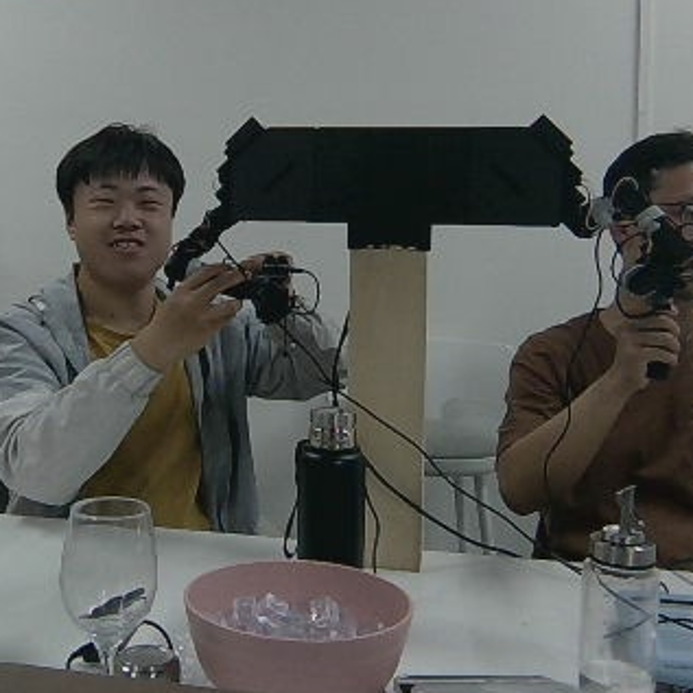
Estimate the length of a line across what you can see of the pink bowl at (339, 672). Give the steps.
Physical size ~ 17.7 cm
Edges: (186, 615), (405, 640)
Size in pixels = sqrt((405 - 186)**2 + (640 - 615)**2) = 220 px
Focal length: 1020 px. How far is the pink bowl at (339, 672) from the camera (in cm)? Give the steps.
Distance = focal length * physical size / size in pixels = 1020 * 17.7 / 220 = 82.1 cm
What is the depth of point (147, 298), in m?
1.675
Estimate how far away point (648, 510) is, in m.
1.554
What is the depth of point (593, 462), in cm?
159.0
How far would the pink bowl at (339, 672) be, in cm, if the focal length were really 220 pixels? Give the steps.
Distance = focal length * physical size / size in pixels = 220 * 17.7 / 220 = 17.7 cm
